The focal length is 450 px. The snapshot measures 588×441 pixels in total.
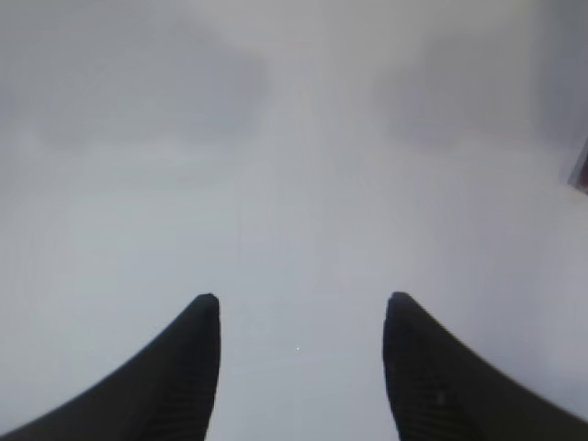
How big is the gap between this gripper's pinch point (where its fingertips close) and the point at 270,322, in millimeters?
153

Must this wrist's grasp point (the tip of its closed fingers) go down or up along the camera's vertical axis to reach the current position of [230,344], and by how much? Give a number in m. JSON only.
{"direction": "down", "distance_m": 0.050}

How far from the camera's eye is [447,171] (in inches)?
10.25

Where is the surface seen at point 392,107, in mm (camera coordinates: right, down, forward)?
(55, -55, 251)

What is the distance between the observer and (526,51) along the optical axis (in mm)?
252

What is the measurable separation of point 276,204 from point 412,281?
0.310ft

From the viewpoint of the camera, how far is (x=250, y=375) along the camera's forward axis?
273mm

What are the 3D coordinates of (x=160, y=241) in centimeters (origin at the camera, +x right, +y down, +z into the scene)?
(-7.5, 2.0, 25.5)

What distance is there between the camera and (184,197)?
25.1 centimetres

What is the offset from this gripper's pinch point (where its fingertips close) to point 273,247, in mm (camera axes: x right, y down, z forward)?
(-14, -7, 140)

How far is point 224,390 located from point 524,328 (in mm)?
187

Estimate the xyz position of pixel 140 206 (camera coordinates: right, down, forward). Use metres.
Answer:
(-0.085, 0.000, 0.251)

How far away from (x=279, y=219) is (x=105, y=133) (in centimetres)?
10.4

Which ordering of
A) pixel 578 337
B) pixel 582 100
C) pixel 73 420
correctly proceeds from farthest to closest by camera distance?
pixel 578 337
pixel 582 100
pixel 73 420

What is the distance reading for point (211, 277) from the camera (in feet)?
0.856

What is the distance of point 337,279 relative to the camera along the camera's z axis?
0.875ft

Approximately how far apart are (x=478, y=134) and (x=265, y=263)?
14.1cm

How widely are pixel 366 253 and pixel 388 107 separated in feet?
0.275

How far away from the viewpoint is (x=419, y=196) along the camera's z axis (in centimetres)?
26.1

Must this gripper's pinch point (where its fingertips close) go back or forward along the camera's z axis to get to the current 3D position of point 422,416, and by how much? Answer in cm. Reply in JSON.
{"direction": "back", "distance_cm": 2.9}

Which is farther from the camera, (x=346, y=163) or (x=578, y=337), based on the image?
(x=578, y=337)

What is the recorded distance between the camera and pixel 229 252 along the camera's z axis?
0.849ft

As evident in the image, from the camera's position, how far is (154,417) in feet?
0.227

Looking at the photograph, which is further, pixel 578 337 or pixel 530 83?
pixel 578 337

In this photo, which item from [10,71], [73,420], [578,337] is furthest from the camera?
[578,337]
